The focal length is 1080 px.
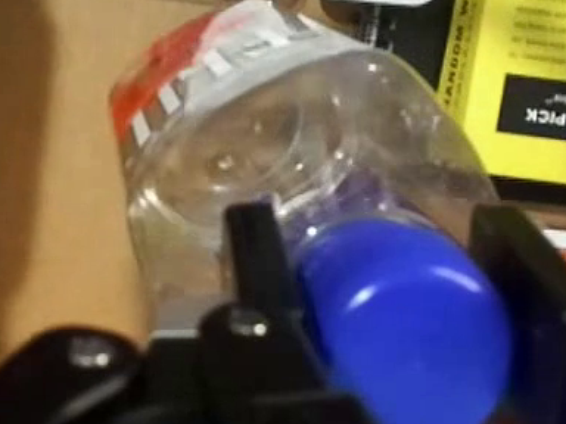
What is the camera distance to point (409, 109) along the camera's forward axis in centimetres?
20.1

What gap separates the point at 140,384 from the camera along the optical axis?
4.72 inches

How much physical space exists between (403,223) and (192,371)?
0.055 meters

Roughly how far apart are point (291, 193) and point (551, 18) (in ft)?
0.662

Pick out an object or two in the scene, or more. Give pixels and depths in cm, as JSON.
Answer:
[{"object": "blue cap", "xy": [413, 348], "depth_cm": 15.6}]

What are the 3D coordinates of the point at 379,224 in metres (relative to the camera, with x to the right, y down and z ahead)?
(0.014, 0.002, 0.165)

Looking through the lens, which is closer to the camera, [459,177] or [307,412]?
[307,412]

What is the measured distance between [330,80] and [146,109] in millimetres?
41

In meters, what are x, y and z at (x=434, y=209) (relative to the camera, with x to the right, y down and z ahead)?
(0.026, 0.000, 0.188)

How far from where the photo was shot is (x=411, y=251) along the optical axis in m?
0.157

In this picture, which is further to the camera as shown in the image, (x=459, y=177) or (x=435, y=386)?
(x=459, y=177)

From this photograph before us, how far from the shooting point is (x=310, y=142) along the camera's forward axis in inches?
7.71

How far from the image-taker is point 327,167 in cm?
19.2

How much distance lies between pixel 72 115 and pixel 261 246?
251 mm

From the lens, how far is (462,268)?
0.156 meters

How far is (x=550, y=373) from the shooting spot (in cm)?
14.0

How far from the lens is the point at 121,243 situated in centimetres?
40.0
